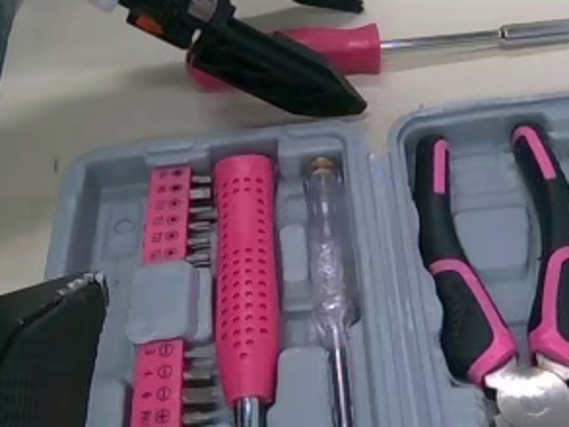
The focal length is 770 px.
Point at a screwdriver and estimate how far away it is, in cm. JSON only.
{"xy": [354, 51], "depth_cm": 33.2}
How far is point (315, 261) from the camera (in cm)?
26.9
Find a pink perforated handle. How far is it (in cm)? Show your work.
Location: (245, 280)
Endpoints: (215, 280), (276, 279)
Size in pixels = √((276 − 215)² + (280 − 279)²) = 61 px
Real size ≈ 2.1 cm
Depth = focal length × real size / size in pixels = 770 × 2.1 / 61 = 26.5 cm
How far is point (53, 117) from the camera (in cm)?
34.5
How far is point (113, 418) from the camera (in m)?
0.242
